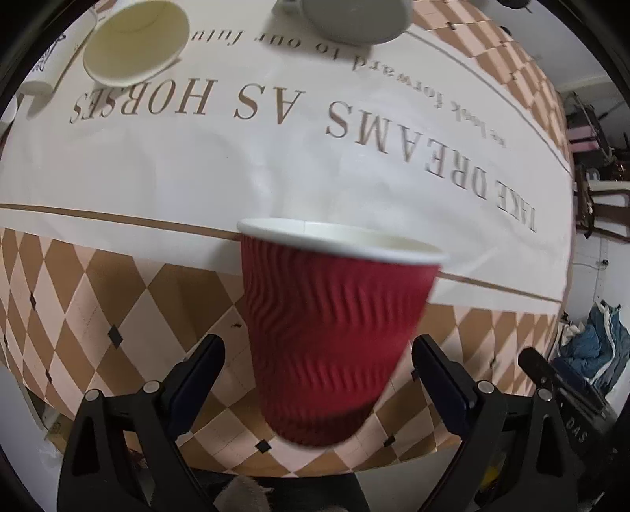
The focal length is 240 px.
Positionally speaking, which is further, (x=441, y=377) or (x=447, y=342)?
(x=447, y=342)

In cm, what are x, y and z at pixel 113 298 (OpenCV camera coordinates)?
(-13.9, 2.2, 12.1)

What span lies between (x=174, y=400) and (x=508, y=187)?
0.29 meters

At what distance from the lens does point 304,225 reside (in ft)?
0.46

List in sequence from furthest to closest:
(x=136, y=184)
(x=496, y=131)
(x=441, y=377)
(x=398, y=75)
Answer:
(x=496, y=131) → (x=398, y=75) → (x=136, y=184) → (x=441, y=377)

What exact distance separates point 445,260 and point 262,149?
0.499ft

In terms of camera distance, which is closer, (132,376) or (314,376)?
(314,376)

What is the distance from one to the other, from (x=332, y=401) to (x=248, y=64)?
200 millimetres

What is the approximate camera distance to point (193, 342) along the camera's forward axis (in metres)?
0.14

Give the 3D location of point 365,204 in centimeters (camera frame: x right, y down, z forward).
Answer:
(3.1, -3.9, 14.8)

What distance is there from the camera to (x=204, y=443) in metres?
0.15

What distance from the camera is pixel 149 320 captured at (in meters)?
0.13

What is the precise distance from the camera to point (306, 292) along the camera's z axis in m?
0.07

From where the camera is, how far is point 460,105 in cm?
15.3

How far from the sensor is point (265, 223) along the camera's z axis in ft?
0.45

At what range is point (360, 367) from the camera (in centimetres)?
8.2

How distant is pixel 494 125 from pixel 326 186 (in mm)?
200

